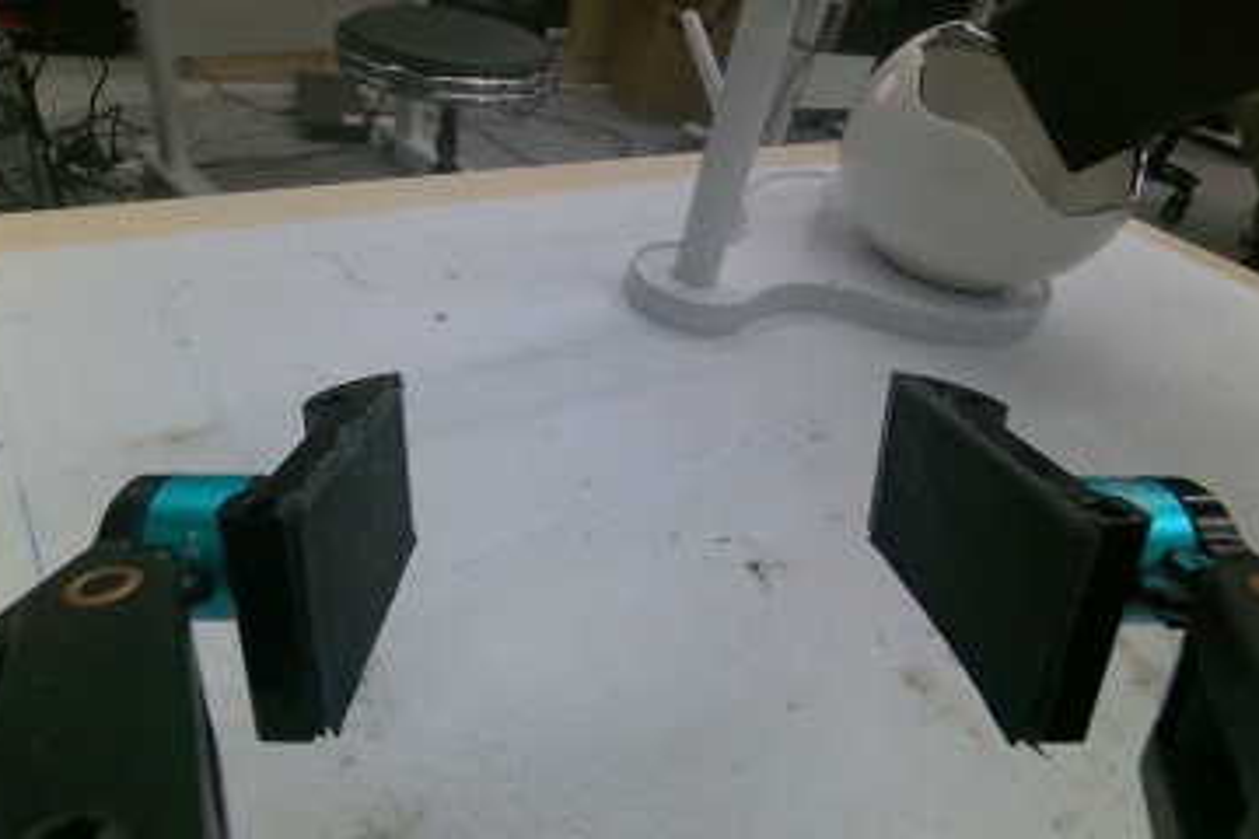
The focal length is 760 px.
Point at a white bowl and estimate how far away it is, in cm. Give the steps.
Position in the image: (977, 211)
Edge pixels: (868, 92), (1082, 261)
Span in the image = √((1082 - 868)² + (261 - 92)²) = 273 px
Physical span ≈ 12.3 cm
Depth = focal length · physical span / span in the image = 760 · 12.3 / 273 = 34.2 cm
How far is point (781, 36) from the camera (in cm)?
27.3
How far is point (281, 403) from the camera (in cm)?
24.8
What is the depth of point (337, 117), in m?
2.001
